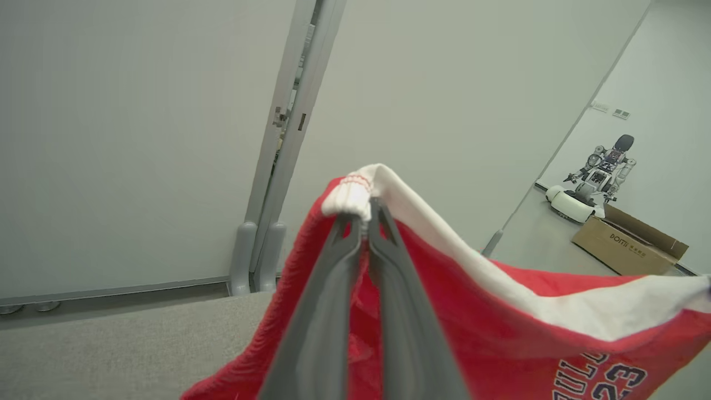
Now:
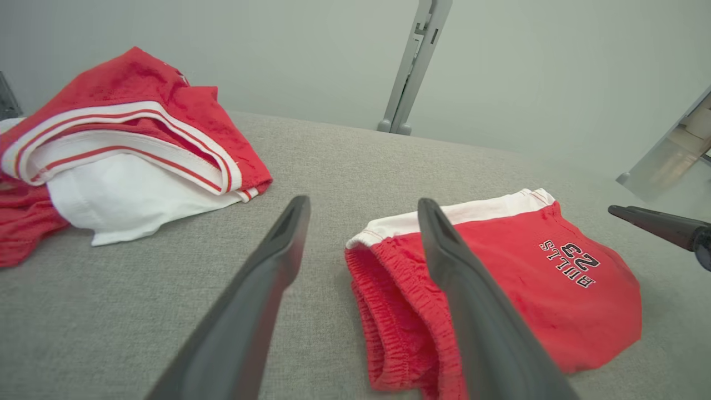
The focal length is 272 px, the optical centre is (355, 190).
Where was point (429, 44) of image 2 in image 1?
[296, 131]
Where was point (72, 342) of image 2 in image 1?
out of view
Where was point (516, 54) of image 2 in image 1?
[396, 140]
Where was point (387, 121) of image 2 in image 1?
[251, 223]
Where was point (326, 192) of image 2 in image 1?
out of view
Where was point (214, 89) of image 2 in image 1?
out of view
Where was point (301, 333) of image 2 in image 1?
out of view
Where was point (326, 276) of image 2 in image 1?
out of view
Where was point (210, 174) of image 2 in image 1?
out of view
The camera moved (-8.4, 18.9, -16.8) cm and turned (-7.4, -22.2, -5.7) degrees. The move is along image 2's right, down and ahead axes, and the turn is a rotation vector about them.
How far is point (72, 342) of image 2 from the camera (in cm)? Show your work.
Same point in image 1: out of view, so can't triangulate
Depth by eye ≈ 15.0 cm
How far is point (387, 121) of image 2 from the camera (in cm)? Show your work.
Same point in image 1: (251, 223)
Lens distortion: small
Corrected for the turn = (251, 223) rotated by (7.4, 22.2, 5.7) degrees = (360, 182)
Shift in y = 182 - 121 = 61 px
Pixels from centre = 182 - 190 = -8 px
Depth = (focal length · move down - pixels from centre · move ahead) / shift = (272 · 18.9 - (-8) · (-16.8)) / 61 = (5140.8 - 134.4) / 61 = 5006.4 / 61 = 82.1 cm
